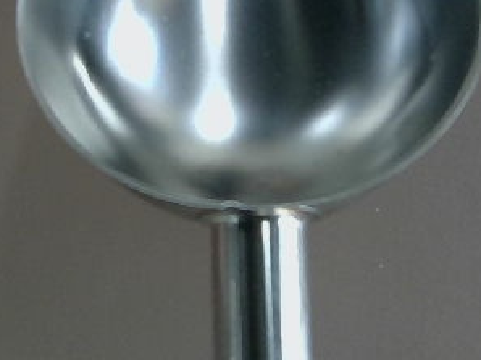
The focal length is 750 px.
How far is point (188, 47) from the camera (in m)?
0.172
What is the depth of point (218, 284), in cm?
12.3
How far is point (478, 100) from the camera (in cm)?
32.0
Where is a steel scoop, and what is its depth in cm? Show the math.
Position in the image: (250, 21)
Endpoints: (41, 101), (464, 101)
Apparent size = 464 − 41 = 423 px
True size ≈ 10.8 cm
Depth = focal length × true size ÷ apparent size = 750 × 10.8 ÷ 423 = 19.1 cm
